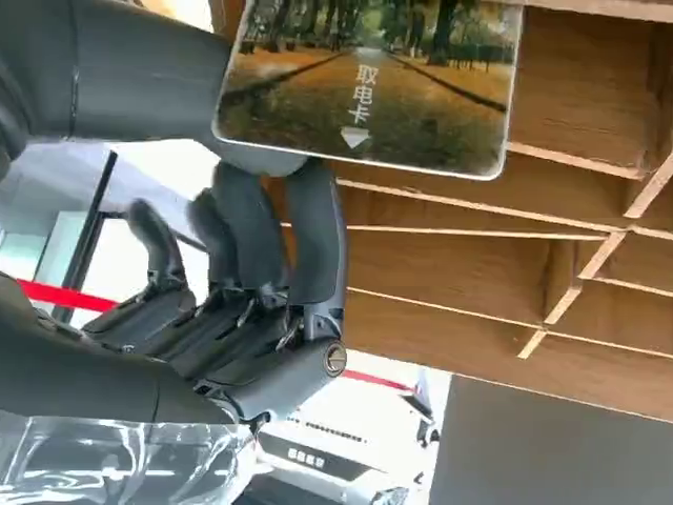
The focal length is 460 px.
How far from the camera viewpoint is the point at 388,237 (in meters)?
0.192

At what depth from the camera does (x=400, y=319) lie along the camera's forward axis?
0.211m

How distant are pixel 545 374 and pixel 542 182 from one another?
0.096 metres

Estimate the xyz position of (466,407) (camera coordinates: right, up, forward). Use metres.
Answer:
(0.083, -0.100, 0.297)

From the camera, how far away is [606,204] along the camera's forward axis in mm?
137

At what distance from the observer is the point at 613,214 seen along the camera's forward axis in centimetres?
13.6

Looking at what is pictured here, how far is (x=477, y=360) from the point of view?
7.91 inches

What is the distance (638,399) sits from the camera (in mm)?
192

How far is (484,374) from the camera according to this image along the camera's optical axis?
19.9 cm

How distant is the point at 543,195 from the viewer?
139mm

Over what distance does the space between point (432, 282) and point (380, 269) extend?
0.070 ft

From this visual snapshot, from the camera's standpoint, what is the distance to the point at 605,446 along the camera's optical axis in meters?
0.265

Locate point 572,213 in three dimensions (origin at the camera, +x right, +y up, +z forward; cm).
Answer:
(6.8, 1.1, 13.6)

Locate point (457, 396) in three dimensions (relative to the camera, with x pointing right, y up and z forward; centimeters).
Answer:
(7.9, -9.4, 30.3)
